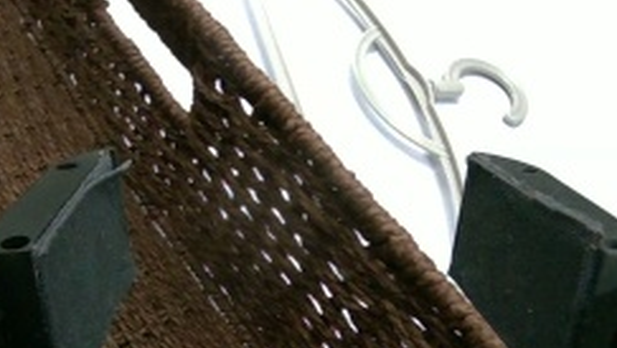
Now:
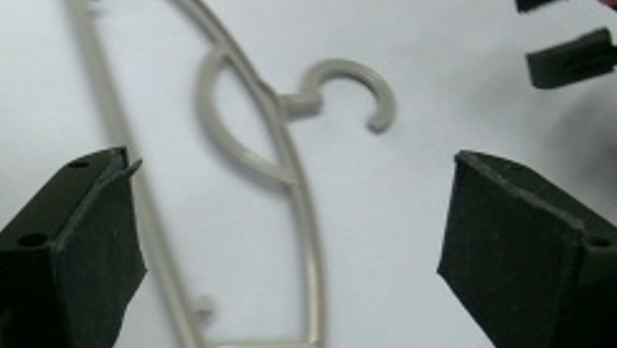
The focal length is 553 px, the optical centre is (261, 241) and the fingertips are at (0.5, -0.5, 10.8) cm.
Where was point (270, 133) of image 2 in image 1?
[417, 110]
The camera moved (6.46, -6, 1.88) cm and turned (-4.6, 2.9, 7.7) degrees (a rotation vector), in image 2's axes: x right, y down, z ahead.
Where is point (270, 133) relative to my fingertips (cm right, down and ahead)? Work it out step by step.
Match in image 1: (417, 110)
Lens distortion: small
With the camera's turn undone = (417, 110) rotated by (4.6, -2.9, -7.7) degrees = (369, 46)
Disparity in x = 369 - 270 = 99 px
Pixels from centre = 369 - 261 = 108 px
Depth = (focal length * move right - pixels from centre * move ahead) / disparity = (553 * 6.46 - 108 * 1.88) / 99 = (3572.38 - 203.04) / 99 = 3369.34 / 99 = 34.0 cm
Right of the camera = (x - centre x) * depth / focal length = (270 - 261) * 34.0 / 553 = 0.6 cm
Down from the camera = (y - centre y) * depth / focal length = (133 - 241) * 34.0 / 553 = -6.6 cm
Offset = (right, down, depth) - fingertips = (0.6, -6.6, 34.0) - (0.5, -0.5, 10.8) = (0.1, -6.1, 23.2) cm
Between the fingers? no
